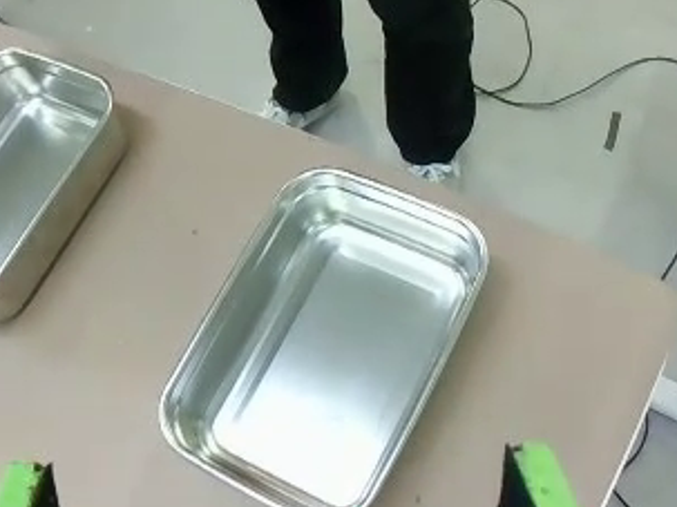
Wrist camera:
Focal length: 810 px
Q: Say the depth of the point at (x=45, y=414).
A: 18.9 inches
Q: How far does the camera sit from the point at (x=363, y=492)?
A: 17.2 inches
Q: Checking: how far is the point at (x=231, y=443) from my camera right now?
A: 18.1 inches
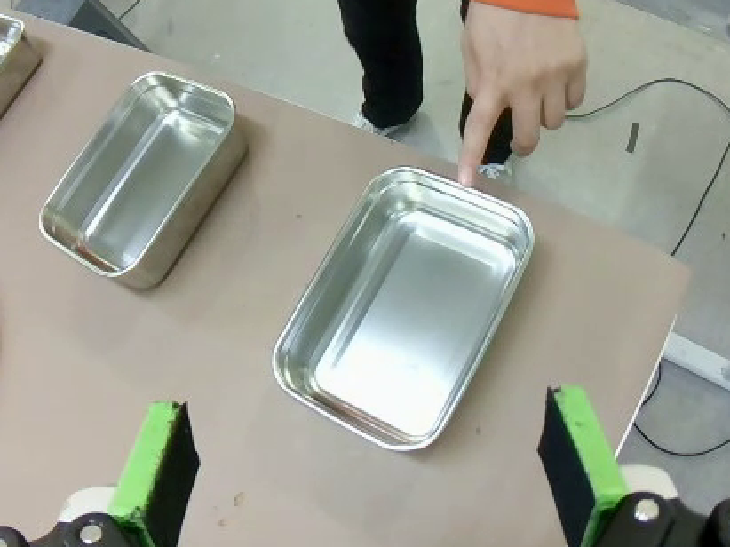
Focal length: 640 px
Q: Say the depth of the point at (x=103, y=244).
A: 21.9 inches
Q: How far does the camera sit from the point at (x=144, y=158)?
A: 22.8 inches
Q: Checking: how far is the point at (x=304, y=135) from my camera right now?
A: 21.8 inches
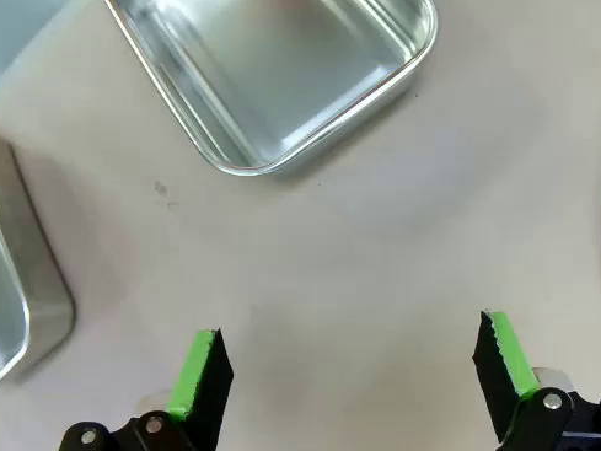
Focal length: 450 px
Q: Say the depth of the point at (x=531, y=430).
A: 3.2 inches
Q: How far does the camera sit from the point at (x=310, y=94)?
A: 9.6 inches
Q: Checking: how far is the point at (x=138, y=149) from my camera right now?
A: 10.4 inches
